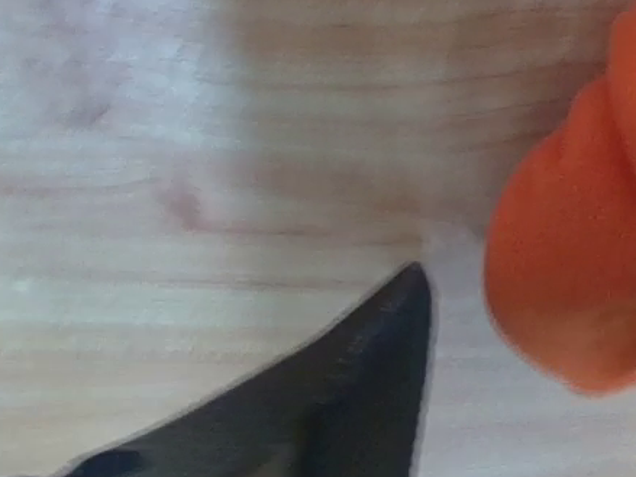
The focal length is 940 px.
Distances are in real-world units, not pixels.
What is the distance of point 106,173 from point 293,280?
3.2cm

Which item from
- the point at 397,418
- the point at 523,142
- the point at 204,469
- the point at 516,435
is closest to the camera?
the point at 204,469

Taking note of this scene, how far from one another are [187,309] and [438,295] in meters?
0.04

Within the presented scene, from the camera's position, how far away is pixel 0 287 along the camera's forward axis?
0.516 ft

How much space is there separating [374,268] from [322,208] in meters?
0.01

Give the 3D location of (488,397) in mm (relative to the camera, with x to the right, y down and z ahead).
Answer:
(31, 29, 169)

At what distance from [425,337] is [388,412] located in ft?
0.09

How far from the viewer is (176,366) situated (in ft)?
0.54

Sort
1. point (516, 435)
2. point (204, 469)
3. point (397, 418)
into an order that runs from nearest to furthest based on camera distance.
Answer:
point (204, 469) < point (397, 418) < point (516, 435)

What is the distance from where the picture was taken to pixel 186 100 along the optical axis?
14.2cm

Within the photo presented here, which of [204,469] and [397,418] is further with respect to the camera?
[397,418]

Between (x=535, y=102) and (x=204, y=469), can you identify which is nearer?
(x=204, y=469)

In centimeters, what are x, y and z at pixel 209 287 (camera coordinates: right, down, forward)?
(-1.6, 0.7, 15.7)

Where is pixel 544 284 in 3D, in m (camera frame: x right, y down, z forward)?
(0.031, 0.007, 0.128)

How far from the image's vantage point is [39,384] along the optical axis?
166 millimetres

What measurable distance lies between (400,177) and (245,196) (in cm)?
2.3

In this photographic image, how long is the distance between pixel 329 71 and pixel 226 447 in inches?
2.69

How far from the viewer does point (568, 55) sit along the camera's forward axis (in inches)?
5.39

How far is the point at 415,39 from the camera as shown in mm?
137

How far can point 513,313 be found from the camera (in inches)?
5.24

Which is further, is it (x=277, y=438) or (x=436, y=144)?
(x=436, y=144)

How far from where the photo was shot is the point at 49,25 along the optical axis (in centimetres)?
13.7

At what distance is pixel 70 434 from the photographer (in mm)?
171
